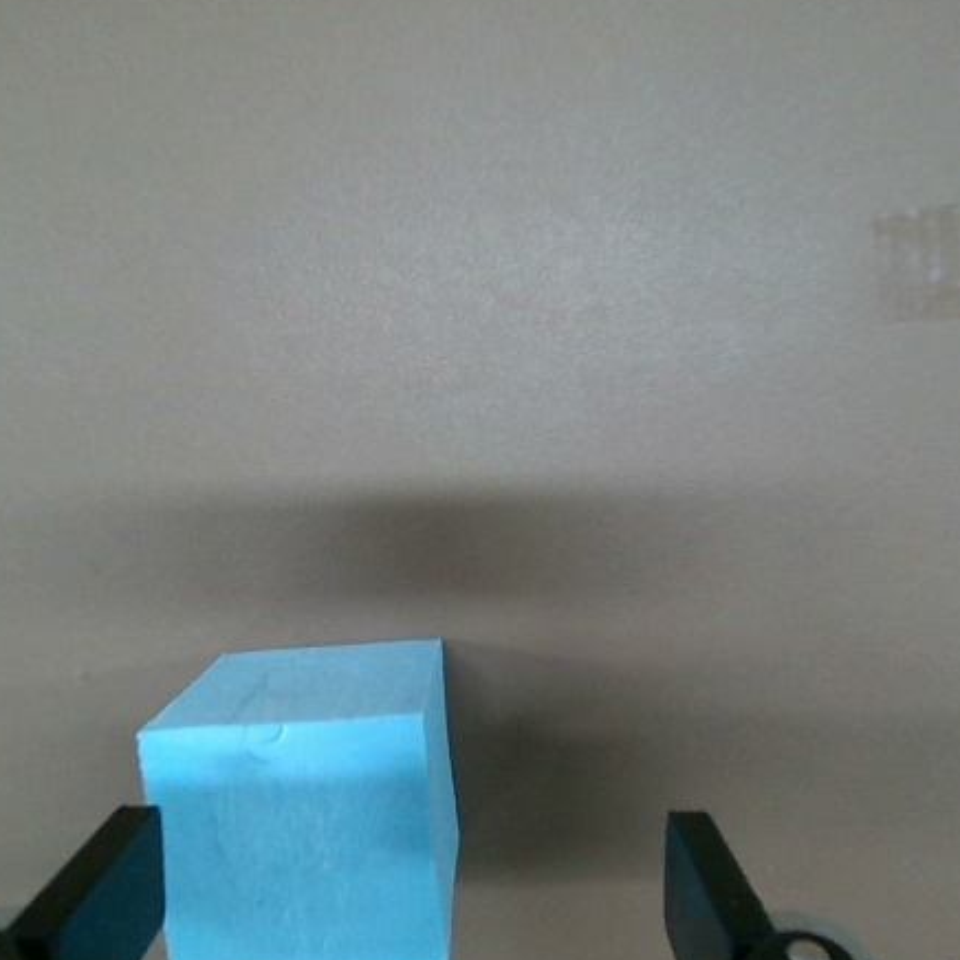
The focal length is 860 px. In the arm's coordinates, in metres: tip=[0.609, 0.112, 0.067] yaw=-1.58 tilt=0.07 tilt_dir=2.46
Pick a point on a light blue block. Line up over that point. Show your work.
Light blue block: at (296, 771)
Going straight down, the gripper lands at: (425, 792)
Gap right in the image ≈ -0.027 m
Gap up in the image ≈ 0.005 m
Image right, in the arm's axes = (cos(yaw), sin(yaw)) = (cos(-1.58), sin(-1.58)) = (-0.009, -1.000)
Image up, in the arm's axes = (-sin(yaw), cos(yaw)) = (1.000, -0.009)
Move = gap right * image right + gap up * image up = -0.027 * (-0.009, -1.000) + 0.005 * (1.000, -0.009) = (0.005, 0.027) m
New position = tip + move = (0.609, 0.112) + (0.005, 0.027) = (0.614, 0.139) m
Distance to move = sqrt(0.005^2 + 0.027^2) = 0.027 m
Lined up to begin with (within 0.02 m)? 0.027 >= 0.02, so no
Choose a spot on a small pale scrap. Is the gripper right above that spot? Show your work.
Small pale scrap: at (921, 241)
Going straight down, the gripper lands at: (425, 792)
Gap right in the image ≈ 0.127 m
Gap up in the image ≈ 0.120 m
Image right, in the arm's axes = (cos(yaw), sin(yaw)) = (cos(-1.58), sin(-1.58)) = (-0.009, -1.000)
Image up, in the arm's axes = (-sin(yaw), cos(yaw)) = (1.000, -0.009)
Move = gap right * image right + gap up * image up = 0.127 * (-0.009, -1.000) + 0.120 * (1.000, -0.009) = (0.119, -0.128) m
New position = tip + move = (0.609, 0.112) + (0.119, -0.128) = (0.728, -0.016) m
Distance to move = sqrt(0.119^2 + (-0.128)^2) = 0.175 m
Lined up (within 0.02 m)? 0.175 >= 0.02, so no
